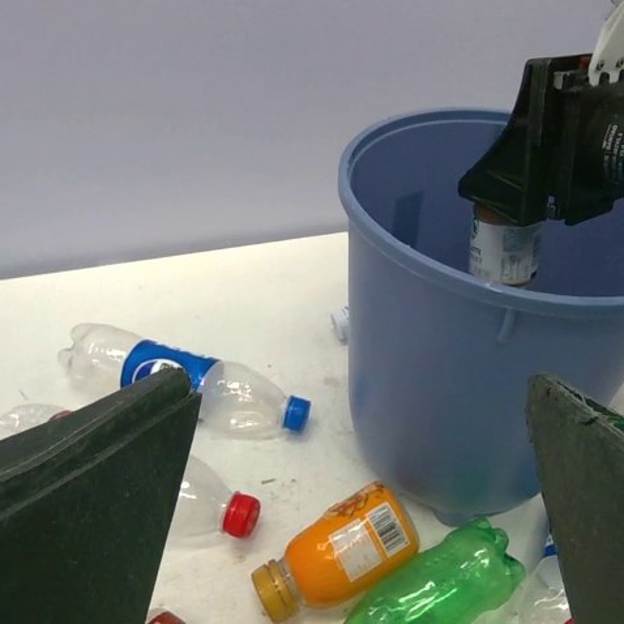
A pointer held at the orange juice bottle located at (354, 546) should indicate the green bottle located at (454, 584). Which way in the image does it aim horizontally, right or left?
right

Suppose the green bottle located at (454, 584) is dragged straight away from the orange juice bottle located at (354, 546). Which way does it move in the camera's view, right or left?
right

